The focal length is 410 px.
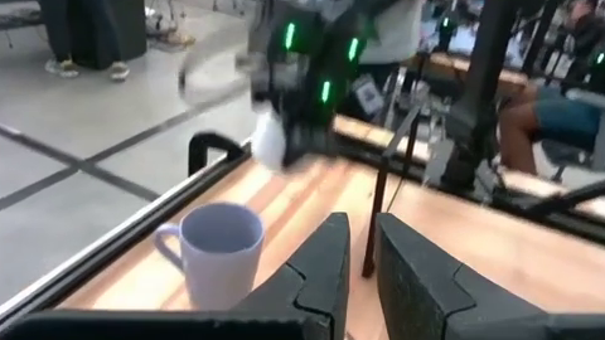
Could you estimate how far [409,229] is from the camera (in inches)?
3.66

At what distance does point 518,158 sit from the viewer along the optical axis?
182.6 centimetres

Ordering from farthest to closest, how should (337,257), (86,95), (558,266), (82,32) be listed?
(82,32) → (86,95) → (558,266) → (337,257)

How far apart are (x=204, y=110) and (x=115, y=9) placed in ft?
3.835

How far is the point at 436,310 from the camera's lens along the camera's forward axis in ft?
0.204

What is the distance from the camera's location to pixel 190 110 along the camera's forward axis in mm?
2927

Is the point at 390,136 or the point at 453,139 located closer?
the point at 453,139

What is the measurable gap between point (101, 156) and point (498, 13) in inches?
86.86

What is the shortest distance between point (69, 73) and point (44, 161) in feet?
4.238

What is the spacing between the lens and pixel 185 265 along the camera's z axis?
17.16 inches

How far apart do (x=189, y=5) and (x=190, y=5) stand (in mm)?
17

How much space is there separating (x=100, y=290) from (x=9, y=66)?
3.371 m

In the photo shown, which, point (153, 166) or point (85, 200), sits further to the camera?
point (153, 166)

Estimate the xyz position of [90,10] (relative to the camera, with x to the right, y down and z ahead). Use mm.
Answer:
(-1563, -1178, 3070)

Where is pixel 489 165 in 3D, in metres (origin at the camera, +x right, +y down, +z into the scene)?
(0.332, -0.008, 0.702)

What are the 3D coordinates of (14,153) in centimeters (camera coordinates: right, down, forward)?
(-148.6, -8.9, 219.1)

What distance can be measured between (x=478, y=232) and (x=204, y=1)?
5.561 metres

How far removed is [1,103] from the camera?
2.604 metres

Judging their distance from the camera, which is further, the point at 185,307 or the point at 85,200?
the point at 85,200

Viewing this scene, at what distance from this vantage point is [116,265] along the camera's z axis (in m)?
0.507

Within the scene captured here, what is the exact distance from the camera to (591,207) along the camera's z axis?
0.750 metres

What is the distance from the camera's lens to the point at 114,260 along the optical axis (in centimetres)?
51.3

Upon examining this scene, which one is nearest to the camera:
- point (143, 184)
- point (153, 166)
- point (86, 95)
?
point (143, 184)
